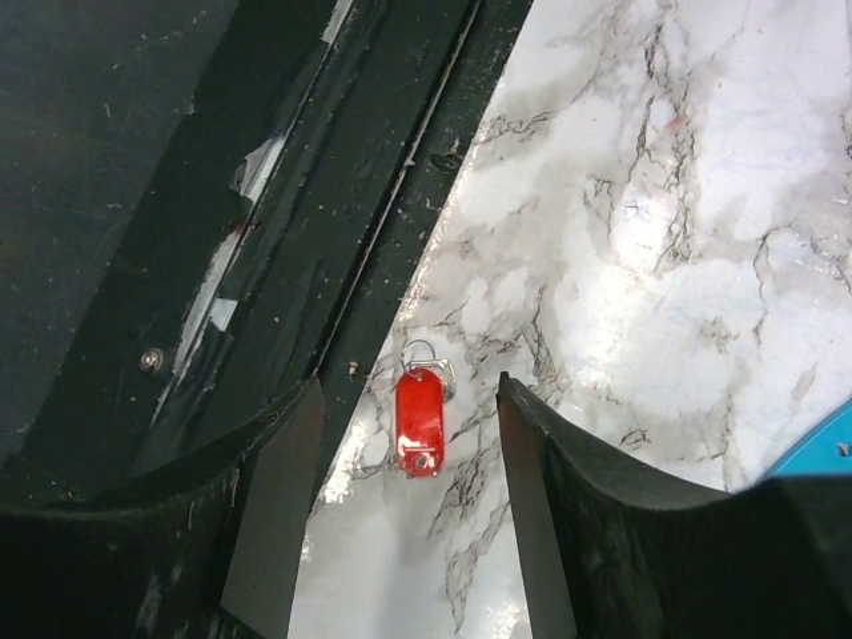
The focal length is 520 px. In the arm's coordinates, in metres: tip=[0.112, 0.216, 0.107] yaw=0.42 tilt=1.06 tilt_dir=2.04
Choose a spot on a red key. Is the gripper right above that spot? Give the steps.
Red key: at (418, 389)
Going straight down, the gripper lands at: (434, 402)
Offset right in the image: about -0.007 m
Offset up in the image: about 0.006 m
Image right, in the arm's axes = (cos(yaw), sin(yaw)) = (cos(0.42), sin(0.42)) = (0.913, 0.408)
Image up, in the arm's axes = (-sin(yaw), cos(yaw)) = (-0.408, 0.913)
Move = offset right * image right + offset up * image up = -0.007 * (0.913, 0.408) + 0.006 * (-0.408, 0.913) = (-0.009, 0.003) m
Target = tip + move = (0.112, 0.216) + (-0.009, 0.003) = (0.103, 0.219) m
Length of the move = sqrt((-0.009)^2 + 0.003^2) = 0.009 m
Lined up (within 0.02 m)? 0.009 < 0.02, so yes
